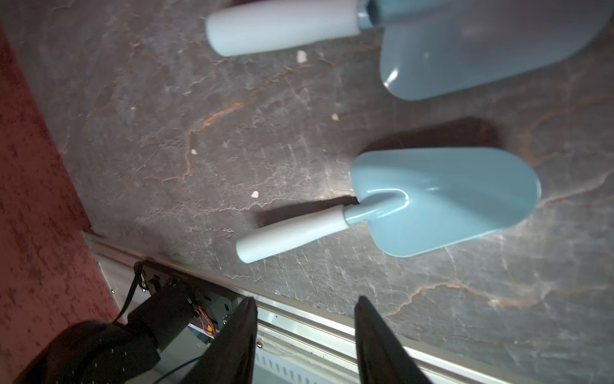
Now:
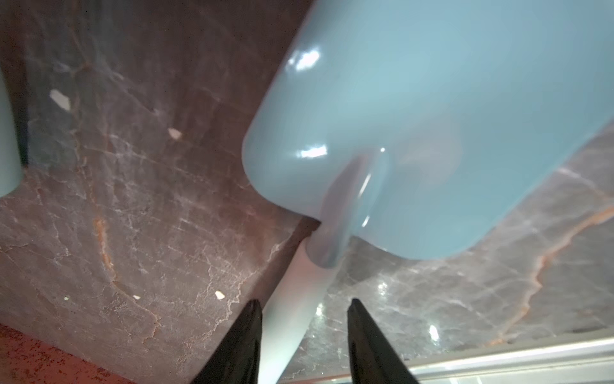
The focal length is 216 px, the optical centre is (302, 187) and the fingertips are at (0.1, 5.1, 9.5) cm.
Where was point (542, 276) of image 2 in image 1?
[414, 297]
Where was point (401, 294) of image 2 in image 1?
[353, 265]
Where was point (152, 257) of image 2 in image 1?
[243, 144]
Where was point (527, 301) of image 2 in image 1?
[400, 307]
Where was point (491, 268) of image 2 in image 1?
[400, 279]
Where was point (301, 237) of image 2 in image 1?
[339, 203]
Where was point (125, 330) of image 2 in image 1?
[145, 160]
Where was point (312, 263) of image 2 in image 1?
[341, 217]
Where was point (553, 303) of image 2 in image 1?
[409, 314]
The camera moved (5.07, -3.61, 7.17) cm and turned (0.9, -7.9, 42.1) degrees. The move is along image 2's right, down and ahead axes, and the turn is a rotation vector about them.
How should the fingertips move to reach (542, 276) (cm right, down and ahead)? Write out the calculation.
Match in image 1: (414, 297)
Lens distortion: small
Without the rotation = (414, 297) rotated by (-0.9, 7.9, -42.1) degrees = (507, 186)
Shift in y = 186 − 276 = -90 px
Pixels from centre = 186 − 187 = -1 px
Depth = (focal length × move down − pixels from centre × move ahead) / shift = (216 × (-3.61) − (-1) × 7.17) / (-90) = (-779.76 − (-7.17)) / (-90) = -772.59 / (-90) = 8.6 cm
Right of the camera ≈ 9.6 cm
Down from the camera ≈ 3.3 cm
Offset = (right, down, depth) − fingertips = (9.6, 3.3, 8.6) − (0.1, 5.1, 9.5) = (9.5, -1.8, -0.9) cm
Between the fingers? no
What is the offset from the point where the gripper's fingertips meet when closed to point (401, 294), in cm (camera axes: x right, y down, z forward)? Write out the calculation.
Match in image 1: (353, 265)
Lens distortion: small
Without the rotation = (353, 265) rotated by (-0.9, 7.9, -42.1) degrees = (427, 204)
Shift in y = 204 − 294 = -90 px
Pixels from centre = 204 − 187 = 17 px
Depth = (focal length × move down − pixels from centre × move ahead) / shift = (216 × (-3.61) − 17 × 7.17) / (-90) = (-779.76 − 121.89) / (-90) = -901.65 / (-90) = 10.0 cm
Right of the camera ≈ 4.6 cm
Down from the camera ≈ 4.6 cm
Offset = (right, down, depth) − fingertips = (4.6, 4.6, 10.0) − (0.1, 5.1, 9.5) = (4.5, -0.5, 0.5) cm
Between the fingers? maybe
